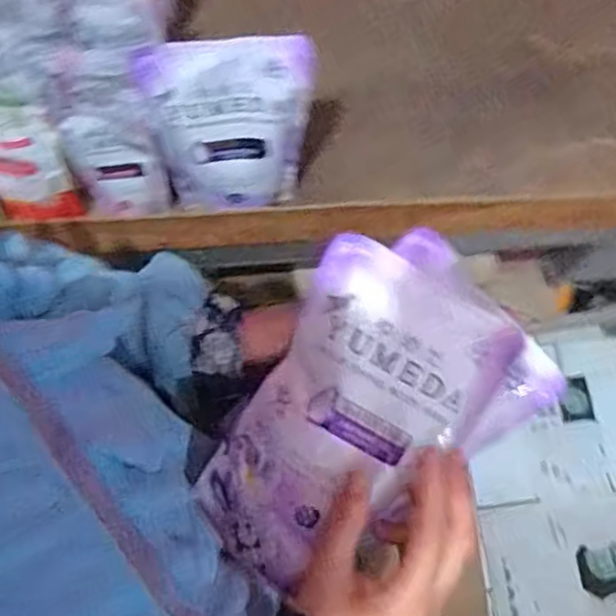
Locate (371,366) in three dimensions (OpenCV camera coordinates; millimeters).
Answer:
(37, 34, 375)

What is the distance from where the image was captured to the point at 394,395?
1.245 ft

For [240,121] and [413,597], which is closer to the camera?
[413,597]

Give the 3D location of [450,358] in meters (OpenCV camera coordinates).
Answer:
(0.085, 0.030, 0.386)

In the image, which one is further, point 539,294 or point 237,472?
point 539,294

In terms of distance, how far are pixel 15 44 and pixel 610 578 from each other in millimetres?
1345

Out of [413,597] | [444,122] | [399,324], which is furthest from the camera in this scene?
[444,122]

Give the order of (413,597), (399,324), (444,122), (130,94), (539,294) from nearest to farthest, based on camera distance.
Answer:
(413,597)
(399,324)
(130,94)
(444,122)
(539,294)

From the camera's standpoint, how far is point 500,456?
137.6 centimetres

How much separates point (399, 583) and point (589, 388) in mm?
1206

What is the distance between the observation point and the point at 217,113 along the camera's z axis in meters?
0.532

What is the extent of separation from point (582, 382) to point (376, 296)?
118.0cm

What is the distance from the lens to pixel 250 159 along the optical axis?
571 mm

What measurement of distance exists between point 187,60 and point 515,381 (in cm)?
33.4

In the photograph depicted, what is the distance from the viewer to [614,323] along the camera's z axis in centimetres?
141.9

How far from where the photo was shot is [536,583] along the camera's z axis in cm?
127.9

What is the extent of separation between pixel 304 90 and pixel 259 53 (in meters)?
0.051

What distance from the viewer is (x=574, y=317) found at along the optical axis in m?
1.123

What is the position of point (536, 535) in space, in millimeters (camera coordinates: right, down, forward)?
(467, 463, 1318)

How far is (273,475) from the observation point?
38.4 centimetres

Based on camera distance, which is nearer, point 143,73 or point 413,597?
point 413,597

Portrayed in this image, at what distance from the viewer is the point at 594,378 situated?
1.401m

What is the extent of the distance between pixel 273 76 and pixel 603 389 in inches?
45.61
